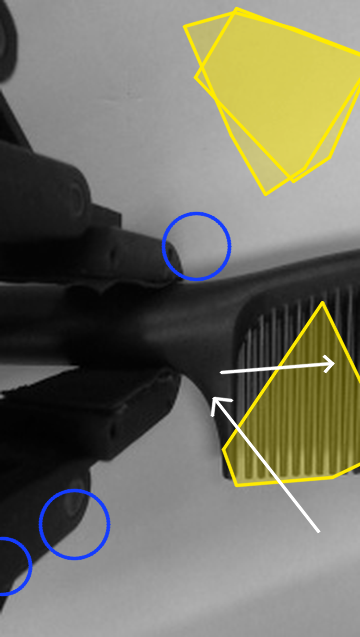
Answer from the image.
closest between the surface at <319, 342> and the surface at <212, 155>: The surface at <319, 342>.
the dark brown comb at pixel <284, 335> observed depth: 3.2 inches.
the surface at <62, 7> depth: 4.0 inches.
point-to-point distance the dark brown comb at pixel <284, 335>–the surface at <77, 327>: 1.5 inches.
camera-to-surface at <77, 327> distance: 3.3 inches.
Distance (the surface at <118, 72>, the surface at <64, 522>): 3.8 inches.
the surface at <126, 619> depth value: 4.7 inches.
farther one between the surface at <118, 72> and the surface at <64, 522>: The surface at <118, 72>.
